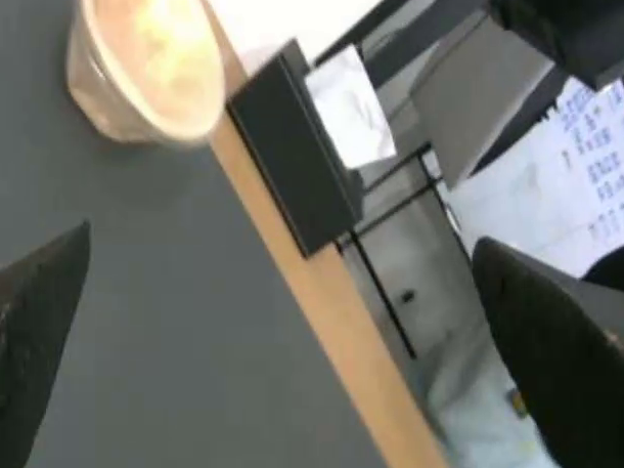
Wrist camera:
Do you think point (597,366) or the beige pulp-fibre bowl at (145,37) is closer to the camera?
Point (597,366)
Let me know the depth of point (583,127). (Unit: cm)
283.7 cm
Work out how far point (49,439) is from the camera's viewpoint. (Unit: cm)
25.3 cm
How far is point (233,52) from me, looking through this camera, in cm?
76.7 cm
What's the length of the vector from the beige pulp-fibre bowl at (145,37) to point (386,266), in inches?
114.7 in
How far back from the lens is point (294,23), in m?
0.753 m
